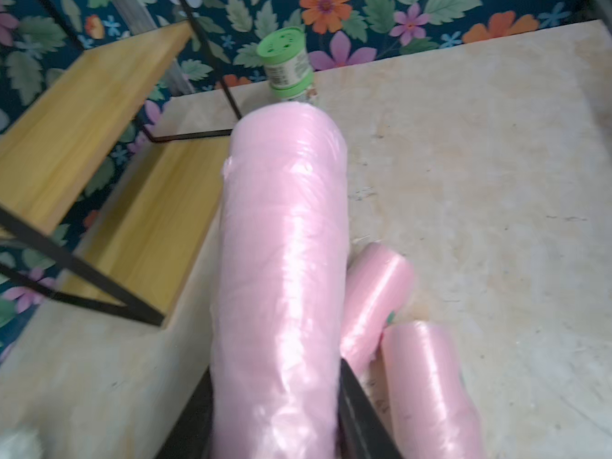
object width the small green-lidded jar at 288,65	2.4 inches
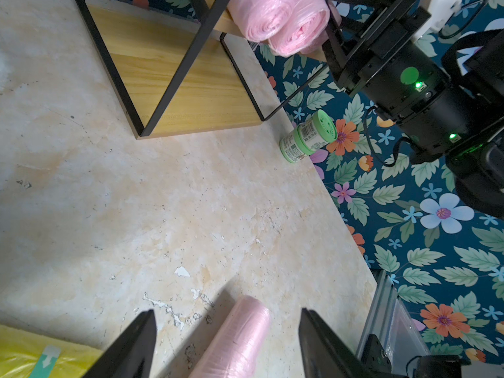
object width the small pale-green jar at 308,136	3.1 inches
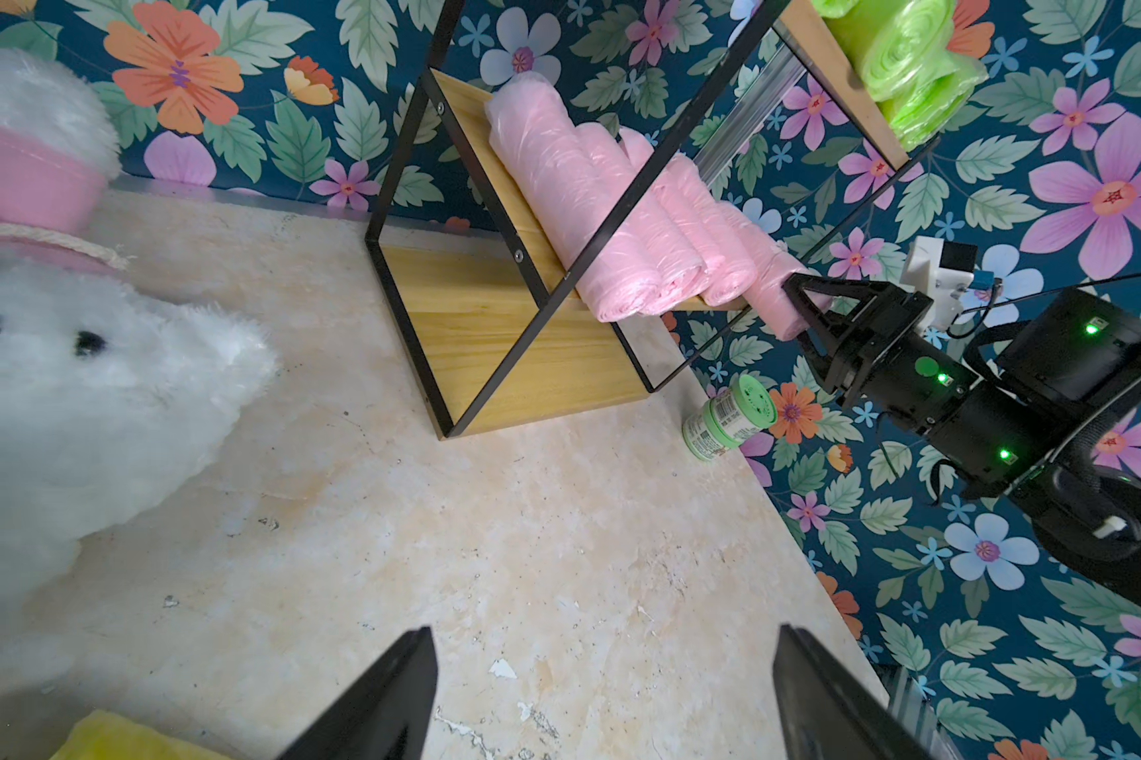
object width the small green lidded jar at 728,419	2.6 inches
